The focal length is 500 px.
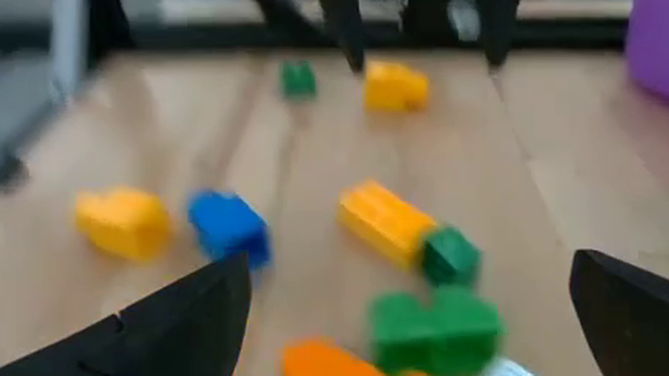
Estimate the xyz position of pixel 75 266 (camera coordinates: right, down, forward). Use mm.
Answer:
(-164, 50, 324)

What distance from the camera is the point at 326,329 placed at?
276 mm

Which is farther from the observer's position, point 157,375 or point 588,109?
point 588,109

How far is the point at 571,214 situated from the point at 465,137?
11.4cm

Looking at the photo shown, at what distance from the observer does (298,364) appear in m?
0.224

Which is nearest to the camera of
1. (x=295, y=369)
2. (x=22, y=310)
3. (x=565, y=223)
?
(x=295, y=369)

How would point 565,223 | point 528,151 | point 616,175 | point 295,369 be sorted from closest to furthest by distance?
point 295,369
point 565,223
point 616,175
point 528,151

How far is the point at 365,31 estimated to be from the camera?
1.814ft

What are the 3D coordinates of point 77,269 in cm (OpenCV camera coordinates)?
(-16.2, 5.1, 32.1)

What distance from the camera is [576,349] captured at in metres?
0.255

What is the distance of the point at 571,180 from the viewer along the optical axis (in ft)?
1.196

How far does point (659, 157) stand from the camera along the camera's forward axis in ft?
1.249

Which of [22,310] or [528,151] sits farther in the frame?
[528,151]

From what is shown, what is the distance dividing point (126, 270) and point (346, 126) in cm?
21.4

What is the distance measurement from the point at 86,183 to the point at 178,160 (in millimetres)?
70

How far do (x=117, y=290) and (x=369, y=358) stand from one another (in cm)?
15.8

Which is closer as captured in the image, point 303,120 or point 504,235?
point 504,235

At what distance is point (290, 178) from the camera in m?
0.385

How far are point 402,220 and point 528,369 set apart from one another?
110 millimetres

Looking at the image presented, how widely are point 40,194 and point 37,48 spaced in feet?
0.951

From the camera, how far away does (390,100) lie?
451 mm

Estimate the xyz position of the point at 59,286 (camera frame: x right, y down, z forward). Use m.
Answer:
(-0.167, 0.060, 0.311)

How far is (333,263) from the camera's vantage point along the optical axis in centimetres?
31.3
